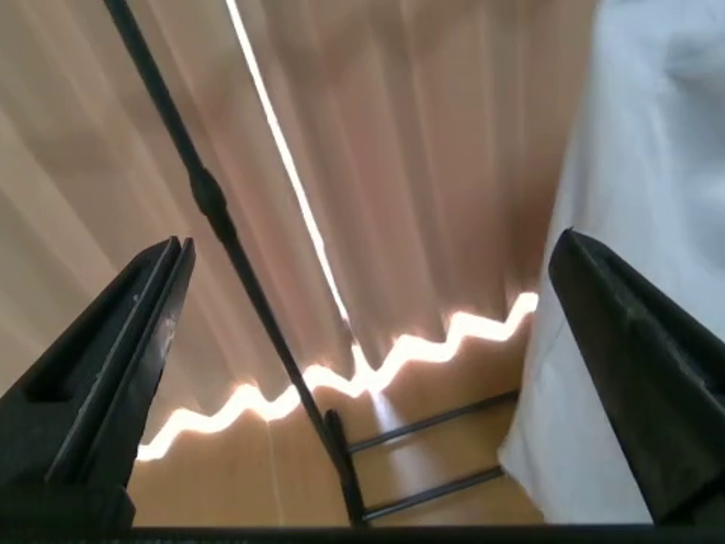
viewer distance to the surface at (284, 446) (mm) = 1205
the surface at (431, 496) distance from lens (mm) = 1041
the surface at (659, 315) distance from viewpoint (mm) = 106
